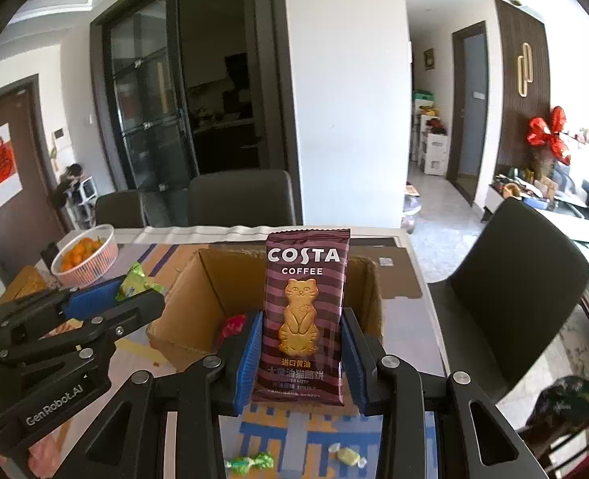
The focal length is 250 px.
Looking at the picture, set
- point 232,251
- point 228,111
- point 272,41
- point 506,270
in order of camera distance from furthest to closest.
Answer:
1. point 228,111
2. point 272,41
3. point 506,270
4. point 232,251

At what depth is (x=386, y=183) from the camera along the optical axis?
4.241 feet

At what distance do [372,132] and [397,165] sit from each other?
0.230 m

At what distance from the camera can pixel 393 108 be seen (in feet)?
3.470

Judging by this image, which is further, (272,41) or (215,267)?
(272,41)

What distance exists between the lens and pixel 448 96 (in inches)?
95.97

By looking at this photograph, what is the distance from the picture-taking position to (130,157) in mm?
1587

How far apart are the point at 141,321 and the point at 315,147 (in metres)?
1.273

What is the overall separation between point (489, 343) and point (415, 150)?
364.1cm

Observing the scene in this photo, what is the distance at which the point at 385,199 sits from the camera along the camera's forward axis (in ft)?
4.419

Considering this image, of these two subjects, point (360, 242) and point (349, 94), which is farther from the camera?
point (349, 94)

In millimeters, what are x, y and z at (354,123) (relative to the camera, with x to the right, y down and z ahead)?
(302, -595, 1145)

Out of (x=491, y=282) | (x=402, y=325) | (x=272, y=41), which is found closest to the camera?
(x=402, y=325)

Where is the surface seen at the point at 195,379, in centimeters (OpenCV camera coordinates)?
(-3.2, 4.4, 6.5)

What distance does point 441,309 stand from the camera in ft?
2.063

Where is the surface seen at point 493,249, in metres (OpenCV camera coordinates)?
(0.547, 0.021, 0.516)

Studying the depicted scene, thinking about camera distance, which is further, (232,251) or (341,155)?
(341,155)

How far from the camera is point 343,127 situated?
3.819 feet

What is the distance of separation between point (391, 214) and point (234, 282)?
126.5cm

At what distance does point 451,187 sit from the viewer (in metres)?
2.686

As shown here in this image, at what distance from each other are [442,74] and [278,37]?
2.958 metres

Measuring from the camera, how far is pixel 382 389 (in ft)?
0.211

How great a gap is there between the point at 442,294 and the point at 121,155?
88.35 inches
